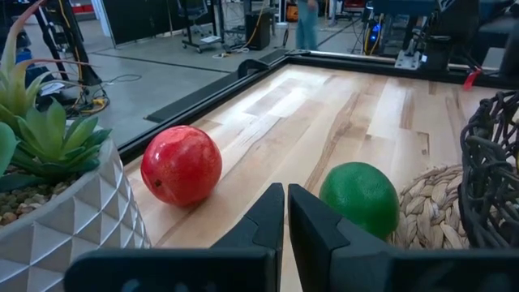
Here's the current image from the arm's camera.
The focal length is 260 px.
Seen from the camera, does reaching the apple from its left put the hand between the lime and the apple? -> no
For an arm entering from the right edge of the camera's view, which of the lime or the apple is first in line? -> the lime
